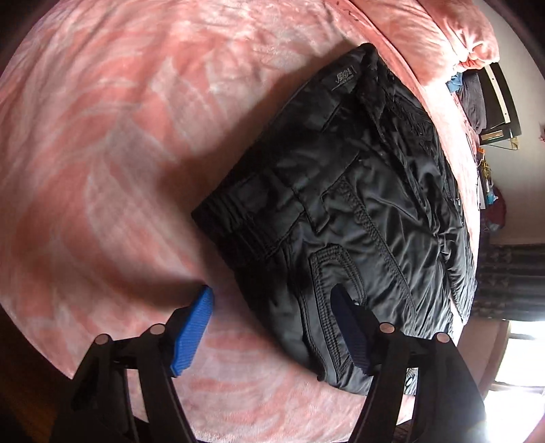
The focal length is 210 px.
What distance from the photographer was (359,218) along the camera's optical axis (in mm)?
140

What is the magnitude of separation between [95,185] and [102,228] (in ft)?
0.08

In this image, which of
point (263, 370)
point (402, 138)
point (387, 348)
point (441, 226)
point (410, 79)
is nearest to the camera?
point (387, 348)

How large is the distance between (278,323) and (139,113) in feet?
0.48

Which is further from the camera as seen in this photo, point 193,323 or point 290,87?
point 290,87

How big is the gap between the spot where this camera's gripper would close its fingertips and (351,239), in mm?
61

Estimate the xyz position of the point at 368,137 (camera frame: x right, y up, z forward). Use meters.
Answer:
(0.081, 0.080, 0.152)

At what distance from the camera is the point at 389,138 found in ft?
0.55

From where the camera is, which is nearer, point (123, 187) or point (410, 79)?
point (123, 187)

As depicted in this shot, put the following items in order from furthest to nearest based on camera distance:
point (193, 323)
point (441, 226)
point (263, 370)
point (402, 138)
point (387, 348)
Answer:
point (441, 226)
point (402, 138)
point (263, 370)
point (193, 323)
point (387, 348)

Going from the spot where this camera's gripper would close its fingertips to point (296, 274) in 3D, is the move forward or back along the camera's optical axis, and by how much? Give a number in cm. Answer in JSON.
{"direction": "back", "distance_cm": 1.9}

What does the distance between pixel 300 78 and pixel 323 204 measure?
4.58 inches

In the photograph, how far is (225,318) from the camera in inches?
4.43

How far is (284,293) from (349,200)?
0.08 meters

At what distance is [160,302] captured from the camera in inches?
3.77

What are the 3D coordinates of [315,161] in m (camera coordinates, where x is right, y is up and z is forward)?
(0.026, 0.042, 0.119)

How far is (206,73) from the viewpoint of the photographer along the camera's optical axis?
10.7cm

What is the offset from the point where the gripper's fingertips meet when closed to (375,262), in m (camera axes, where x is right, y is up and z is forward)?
(0.080, 0.011, 0.017)

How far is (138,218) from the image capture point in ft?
0.30

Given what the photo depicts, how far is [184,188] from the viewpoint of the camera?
10.4cm

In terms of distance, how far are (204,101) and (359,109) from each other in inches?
5.29

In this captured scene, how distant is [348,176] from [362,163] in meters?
0.02

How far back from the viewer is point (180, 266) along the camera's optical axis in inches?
4.05

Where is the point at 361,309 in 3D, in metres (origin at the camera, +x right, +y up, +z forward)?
(0.040, -0.035, 0.084)

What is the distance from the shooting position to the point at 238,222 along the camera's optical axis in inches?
3.97

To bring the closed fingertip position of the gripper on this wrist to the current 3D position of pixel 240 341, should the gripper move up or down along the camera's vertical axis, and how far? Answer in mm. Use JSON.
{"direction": "down", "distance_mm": 33}
